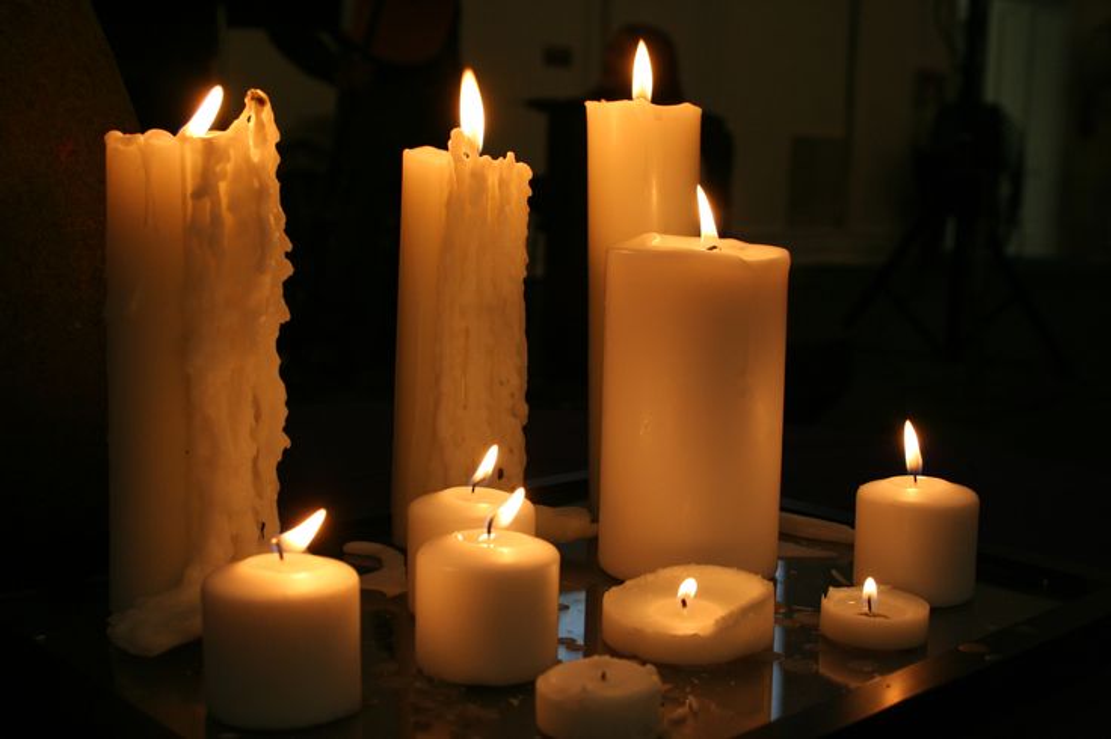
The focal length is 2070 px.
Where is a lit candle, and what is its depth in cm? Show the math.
Location: (190, 364)
Opposite edges: (172, 644), (218, 88)
Size in pixels = sqrt((218 - 172)^2 + (644 - 88)^2) = 558 px
Actual size: about 20.3 cm
Depth = focal length * actual size / size in pixels = 2070 * 20.3 / 558 = 75.3 cm
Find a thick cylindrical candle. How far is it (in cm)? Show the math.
Location: (692, 404)
Opposite edges: (686, 561), (689, 193)
Size in pixels = sqrt((689 - 686)^2 + (561 - 193)^2) = 368 px
Actual size: about 14.7 cm
Depth = focal length * actual size / size in pixels = 2070 * 14.7 / 368 = 82.7 cm
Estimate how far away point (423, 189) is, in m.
0.845
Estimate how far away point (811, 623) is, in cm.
79.4
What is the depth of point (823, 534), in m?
0.916
